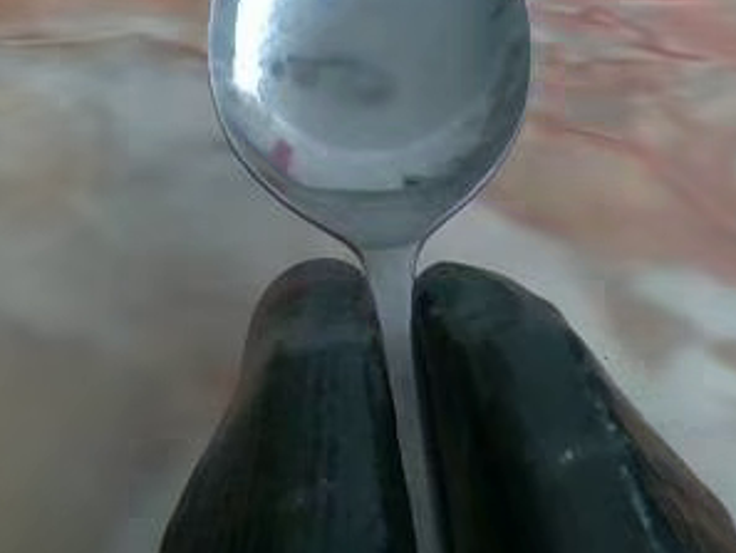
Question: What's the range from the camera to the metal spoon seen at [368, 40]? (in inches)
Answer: Roughly 4.9 inches from the viewpoint.

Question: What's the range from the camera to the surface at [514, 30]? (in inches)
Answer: Roughly 5.0 inches from the viewpoint.

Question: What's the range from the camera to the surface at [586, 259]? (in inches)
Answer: Roughly 6.1 inches from the viewpoint.

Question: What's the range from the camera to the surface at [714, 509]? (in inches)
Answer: Roughly 2.7 inches from the viewpoint.

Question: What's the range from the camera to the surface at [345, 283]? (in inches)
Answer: Roughly 3.8 inches from the viewpoint.

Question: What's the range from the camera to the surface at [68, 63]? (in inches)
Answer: Roughly 7.2 inches from the viewpoint.

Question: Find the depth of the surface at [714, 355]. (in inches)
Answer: About 5.7 inches from the camera.

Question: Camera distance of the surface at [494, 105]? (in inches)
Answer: Around 5.0 inches.

